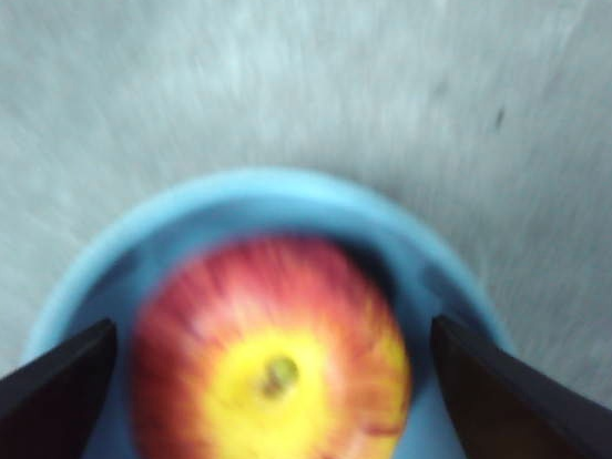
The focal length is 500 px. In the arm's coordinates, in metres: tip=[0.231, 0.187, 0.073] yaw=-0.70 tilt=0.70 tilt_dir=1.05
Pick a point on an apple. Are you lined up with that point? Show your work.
Apple: pixel (271, 377)
Where the gripper would land if it went straight down: (277, 333)
Gap right in the picture ≈ 0.000 m
Gap up in the picture ≈ -0.011 m
Picture right, in the arm's axes = (cos(yaw), sin(yaw)) = (cos(-0.70), sin(-0.70)) = (0.765, -0.644)
Picture up, in the arm's axes = (-sin(yaw), cos(yaw)) = (0.644, 0.765)
Move = gap right × picture right + gap up × picture up = 0.000 × (0.765, -0.644) + (-0.011) × (0.644, 0.765) = (-0.007, -0.008) m
Goal = tip + move = (0.231, 0.187) + (-0.007, -0.008) = (0.224, 0.179) m
Length of the move = √((-0.007)² + (-0.008)²) = 0.011 m
Lined up (within 0.02 m)? 0.011 < 0.02, so yes
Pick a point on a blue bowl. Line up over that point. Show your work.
Blue bowl: pixel (243, 208)
Where the gripper would land if it went straight down: (277, 333)
Gap right in the picture ≈ -0.010 m
Gap up in the picture ≈ 0.033 m
Picture right, in the arm's axes = (cos(yaw), sin(yaw)) = (cos(-0.70), sin(-0.70)) = (0.765, -0.644)
Picture up, in the arm's axes = (-sin(yaw), cos(yaw)) = (0.644, 0.765)
Move = gap right × picture right + gap up × picture up = -0.010 × (0.765, -0.644) + 0.033 × (0.644, 0.765) = (0.014, 0.032) m
Goal = tip + move = (0.231, 0.187) + (0.014, 0.032) = (0.245, 0.219) m
Length of the move = √(0.014² + 0.032²) = 0.035 m
Lined up already (within 0.02 m)? 0.035 ≥ 0.02, so no
